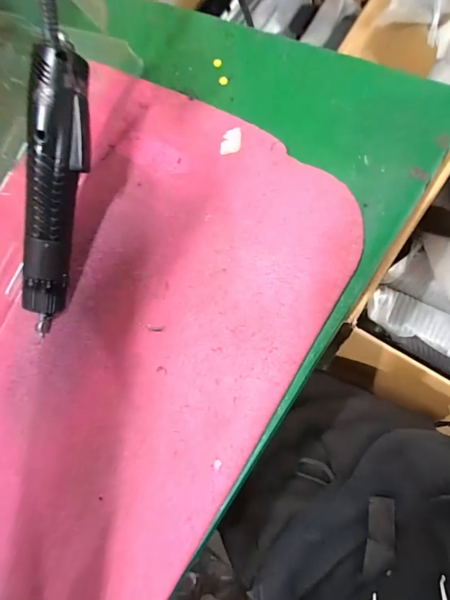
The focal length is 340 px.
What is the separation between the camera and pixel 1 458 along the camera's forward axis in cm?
29.1

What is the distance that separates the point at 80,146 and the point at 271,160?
0.145 m

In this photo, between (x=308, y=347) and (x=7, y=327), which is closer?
(x=308, y=347)

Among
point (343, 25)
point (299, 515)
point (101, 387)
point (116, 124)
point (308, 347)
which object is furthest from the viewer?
point (343, 25)

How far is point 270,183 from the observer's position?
26.3cm

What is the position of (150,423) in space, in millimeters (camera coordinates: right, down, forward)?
(-57, 95, 259)

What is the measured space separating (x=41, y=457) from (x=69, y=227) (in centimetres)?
19.1

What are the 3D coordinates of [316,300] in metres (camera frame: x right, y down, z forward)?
(0.065, 0.000, 0.240)

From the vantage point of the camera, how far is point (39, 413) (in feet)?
0.946

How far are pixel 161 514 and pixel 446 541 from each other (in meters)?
0.229

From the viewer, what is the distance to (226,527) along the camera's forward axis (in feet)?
1.461

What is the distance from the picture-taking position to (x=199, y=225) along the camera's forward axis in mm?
272

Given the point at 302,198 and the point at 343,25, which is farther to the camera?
the point at 343,25

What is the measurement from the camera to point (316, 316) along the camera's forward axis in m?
0.238

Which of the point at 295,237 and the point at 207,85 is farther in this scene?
the point at 207,85

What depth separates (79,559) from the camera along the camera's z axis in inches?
10.04

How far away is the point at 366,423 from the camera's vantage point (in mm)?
405

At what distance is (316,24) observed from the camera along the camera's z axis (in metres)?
0.903

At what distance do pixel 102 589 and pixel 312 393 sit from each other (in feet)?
1.103

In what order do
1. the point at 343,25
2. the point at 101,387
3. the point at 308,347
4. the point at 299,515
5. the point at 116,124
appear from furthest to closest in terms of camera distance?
1. the point at 343,25
2. the point at 299,515
3. the point at 116,124
4. the point at 101,387
5. the point at 308,347

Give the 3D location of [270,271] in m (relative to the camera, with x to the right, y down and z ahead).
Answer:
(0.034, -0.021, 0.252)

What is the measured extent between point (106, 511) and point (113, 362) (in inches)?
4.39

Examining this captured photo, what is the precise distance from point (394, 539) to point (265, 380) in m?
0.217
